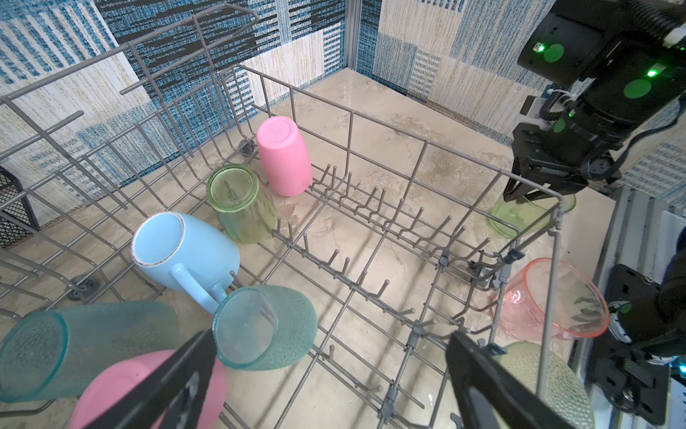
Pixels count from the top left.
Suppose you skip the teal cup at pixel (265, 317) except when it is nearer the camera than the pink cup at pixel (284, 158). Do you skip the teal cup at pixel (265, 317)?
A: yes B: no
B
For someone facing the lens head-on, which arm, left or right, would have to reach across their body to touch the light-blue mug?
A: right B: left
B
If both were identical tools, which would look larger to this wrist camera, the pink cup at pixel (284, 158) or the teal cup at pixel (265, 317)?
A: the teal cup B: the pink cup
A
